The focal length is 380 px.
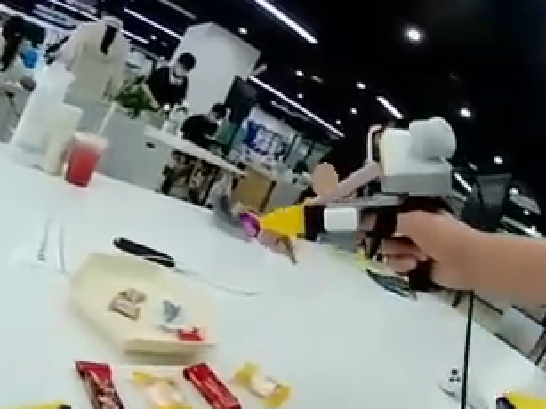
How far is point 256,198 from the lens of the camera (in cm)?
495.6

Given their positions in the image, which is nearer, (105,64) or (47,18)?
(105,64)

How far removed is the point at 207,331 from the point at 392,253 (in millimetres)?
272

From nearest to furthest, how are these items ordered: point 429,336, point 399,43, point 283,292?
point 283,292, point 429,336, point 399,43

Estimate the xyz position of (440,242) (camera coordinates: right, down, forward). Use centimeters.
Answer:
(15.2, 3.3, 31.7)

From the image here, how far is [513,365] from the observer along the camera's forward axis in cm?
114.3

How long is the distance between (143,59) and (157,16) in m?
0.802

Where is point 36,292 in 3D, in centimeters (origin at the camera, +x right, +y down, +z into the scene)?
(-29.1, 10.3, 38.6)

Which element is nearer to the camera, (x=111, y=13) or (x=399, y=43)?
(x=111, y=13)

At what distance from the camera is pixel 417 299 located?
1.519m

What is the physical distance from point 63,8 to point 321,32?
478.0 centimetres

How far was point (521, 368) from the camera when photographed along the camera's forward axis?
1.162 metres

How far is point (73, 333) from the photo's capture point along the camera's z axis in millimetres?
359

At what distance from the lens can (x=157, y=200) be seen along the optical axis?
1087mm

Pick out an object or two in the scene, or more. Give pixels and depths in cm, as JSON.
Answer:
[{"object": "tray", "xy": [125, 296], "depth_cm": 47.7}]

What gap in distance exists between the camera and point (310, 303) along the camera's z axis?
85.1 centimetres

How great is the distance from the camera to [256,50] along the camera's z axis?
5814 mm

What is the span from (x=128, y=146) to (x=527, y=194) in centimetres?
606.0
